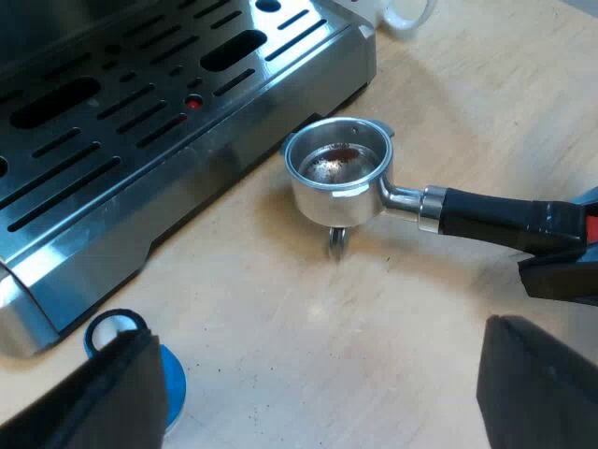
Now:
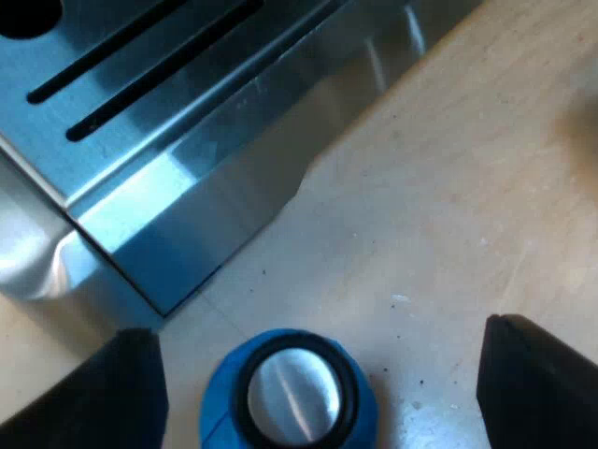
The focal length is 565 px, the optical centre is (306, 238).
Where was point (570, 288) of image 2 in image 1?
[312, 314]
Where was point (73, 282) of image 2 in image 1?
[7, 301]
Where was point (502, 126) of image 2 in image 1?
[279, 226]
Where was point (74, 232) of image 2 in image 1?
[10, 275]
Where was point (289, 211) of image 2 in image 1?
[144, 278]
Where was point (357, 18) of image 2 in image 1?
[173, 167]
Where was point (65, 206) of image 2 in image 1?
[5, 263]
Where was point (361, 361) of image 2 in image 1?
[182, 361]
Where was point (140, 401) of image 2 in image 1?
on the gripper
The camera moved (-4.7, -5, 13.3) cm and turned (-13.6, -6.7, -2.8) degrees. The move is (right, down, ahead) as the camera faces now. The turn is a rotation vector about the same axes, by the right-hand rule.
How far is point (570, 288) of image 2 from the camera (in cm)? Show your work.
Same point in image 1: (312, 314)
Lens distortion: small
Without the rotation = (312, 314) rotated by (13.6, 6.7, 2.8) degrees = (378, 181)
Disparity in x = 378 - 570 = -192 px
Pixels from centre = 378 - 306 = 72 px
Depth = (focal length * move right - pixels from centre * move ahead) / disparity = (565 * (-4.7) - 72 * 13.3) / (-192) = (-2655.5 - 957.6) / (-192) = -3613.1 / (-192) = 18.8 cm
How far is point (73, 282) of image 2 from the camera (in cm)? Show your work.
Same point in image 1: (7, 301)
Lens distortion: small
Without the rotation = (7, 301) rotated by (13.6, 6.7, 2.8) degrees = (87, 154)
Disparity in y = 154 - 282 = -128 px
Pixels from centre = 154 - 238 = -84 px
Depth = (focal length * move down - pixels from centre * move ahead) / disparity = (565 * (-5) - (-84) * 13.3) / (-128) = (-2825 - (-1117.2)) / (-128) = -1707.8 / (-128) = 13.3 cm
